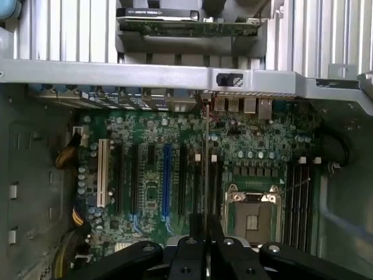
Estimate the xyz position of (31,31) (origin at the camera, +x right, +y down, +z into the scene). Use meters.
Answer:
(-0.212, -0.148, 0.354)

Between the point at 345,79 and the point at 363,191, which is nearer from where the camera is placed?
the point at 345,79

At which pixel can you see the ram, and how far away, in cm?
[298,202], 35.4 cm

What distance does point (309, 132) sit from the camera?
0.354m

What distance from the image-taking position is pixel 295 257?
0.309 ft

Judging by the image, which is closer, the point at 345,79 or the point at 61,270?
the point at 345,79

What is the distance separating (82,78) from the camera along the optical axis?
190mm

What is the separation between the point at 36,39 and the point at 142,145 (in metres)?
0.207

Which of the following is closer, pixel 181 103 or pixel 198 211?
pixel 181 103

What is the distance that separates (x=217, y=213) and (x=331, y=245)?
0.147 metres

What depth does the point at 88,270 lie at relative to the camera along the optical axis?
0.083 m

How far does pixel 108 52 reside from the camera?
1.183ft

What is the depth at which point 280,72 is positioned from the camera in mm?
199

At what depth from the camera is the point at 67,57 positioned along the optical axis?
1.173 feet

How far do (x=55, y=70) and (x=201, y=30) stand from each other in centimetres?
18.4

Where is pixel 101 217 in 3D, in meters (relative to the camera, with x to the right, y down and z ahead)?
(-0.112, 0.102, 0.344)

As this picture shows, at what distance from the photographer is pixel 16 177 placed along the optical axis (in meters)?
0.223

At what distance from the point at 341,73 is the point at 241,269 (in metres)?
0.384

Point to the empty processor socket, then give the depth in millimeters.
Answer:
[254,216], 351 millimeters
